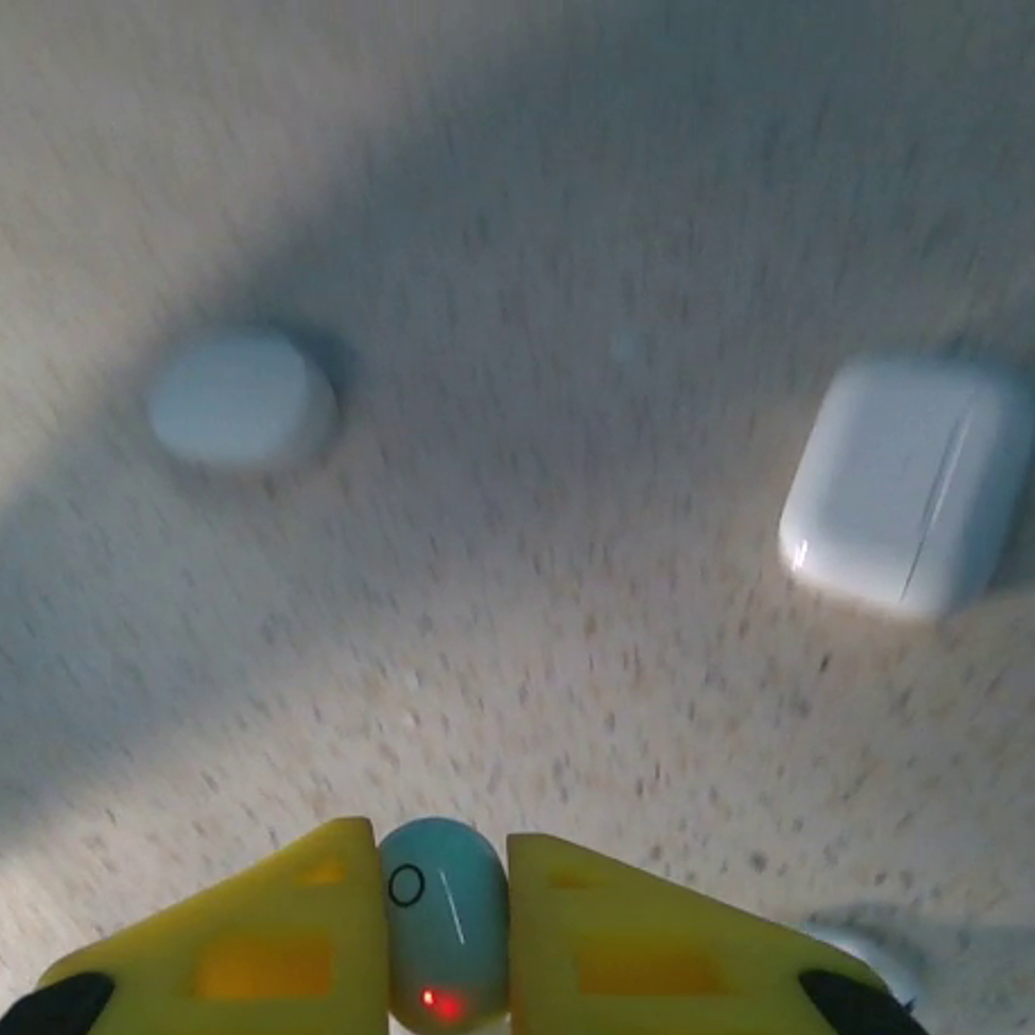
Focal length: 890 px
The 3D distance between the white squared case at (907, 482) and the pale teal earbud at (441, 950) comes to 0.157 m.
To grasp the white pebble case at (245, 401), the gripper must open about 0.061 m.
The table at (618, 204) and the white pebble case at (245, 401) are 0.125 m apart.
Measured from the camera, the table is 0.261 m away.
